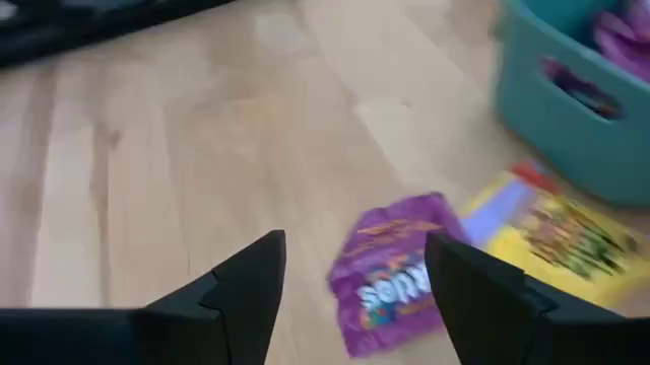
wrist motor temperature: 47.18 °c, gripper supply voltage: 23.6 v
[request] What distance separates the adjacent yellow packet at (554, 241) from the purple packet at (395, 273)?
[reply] 82 millimetres
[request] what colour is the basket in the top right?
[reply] teal
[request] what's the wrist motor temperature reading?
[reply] 47.18 °c
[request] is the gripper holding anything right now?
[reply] no, its jaws are open and there's nothing gripped between them.
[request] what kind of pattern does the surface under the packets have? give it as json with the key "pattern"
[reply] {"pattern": "wood grain"}
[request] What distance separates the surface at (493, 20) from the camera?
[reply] 288 millimetres
